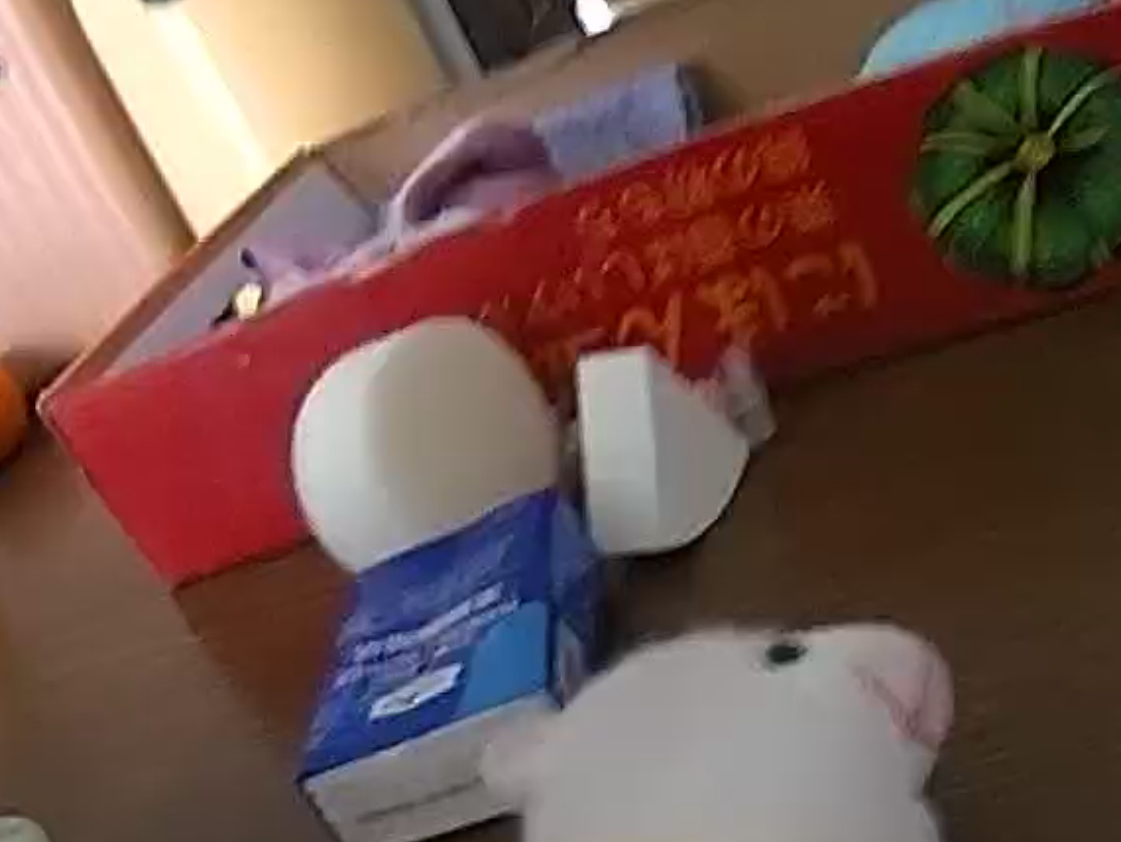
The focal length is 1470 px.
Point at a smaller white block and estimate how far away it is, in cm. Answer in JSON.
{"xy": [653, 449], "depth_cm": 31.7}
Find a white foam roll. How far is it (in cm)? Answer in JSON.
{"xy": [421, 445], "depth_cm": 33.0}
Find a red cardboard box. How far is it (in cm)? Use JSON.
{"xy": [771, 258], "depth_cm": 34.9}
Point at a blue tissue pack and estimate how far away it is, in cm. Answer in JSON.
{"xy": [457, 671], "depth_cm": 27.3}
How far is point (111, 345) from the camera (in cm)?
44.5
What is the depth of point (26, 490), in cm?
63.5
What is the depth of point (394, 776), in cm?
26.6
